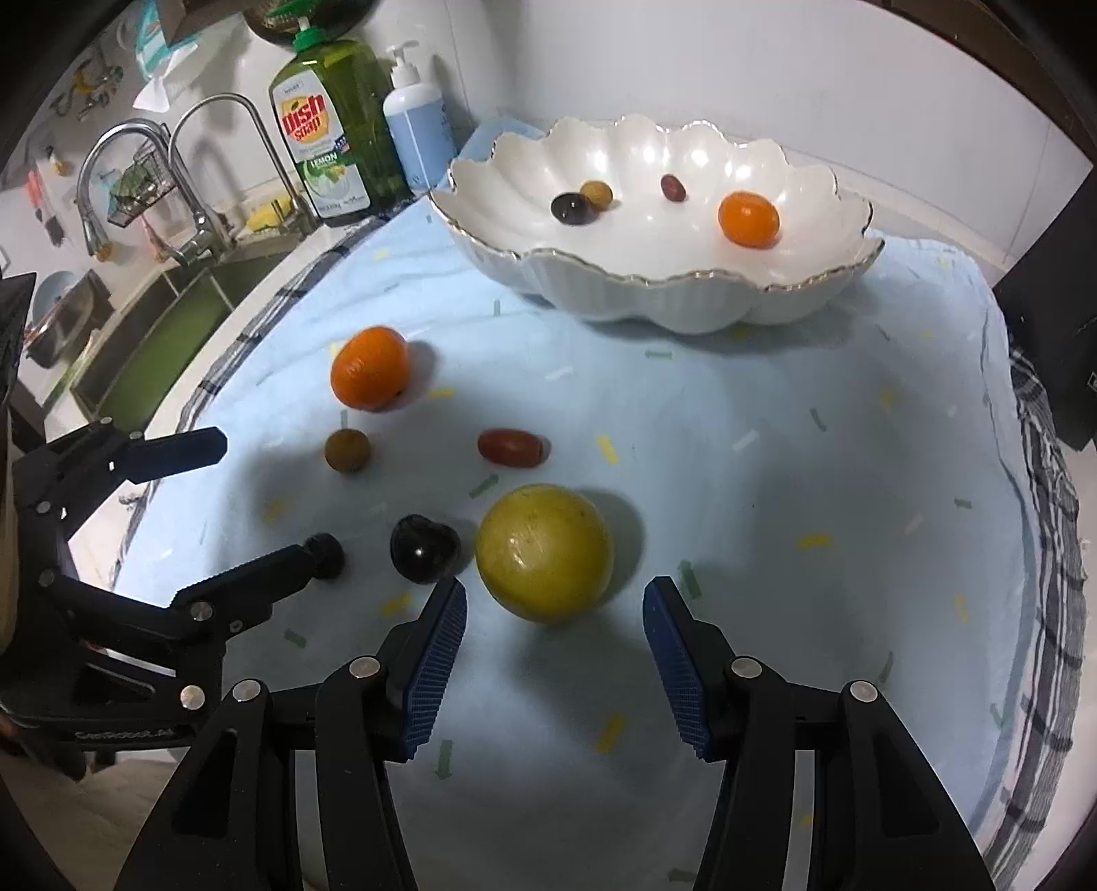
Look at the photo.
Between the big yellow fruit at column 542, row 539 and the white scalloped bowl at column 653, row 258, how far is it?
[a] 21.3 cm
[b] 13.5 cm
a
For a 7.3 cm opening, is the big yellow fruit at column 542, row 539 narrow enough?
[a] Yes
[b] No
a
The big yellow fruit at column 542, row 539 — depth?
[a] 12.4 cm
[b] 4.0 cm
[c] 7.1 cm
a
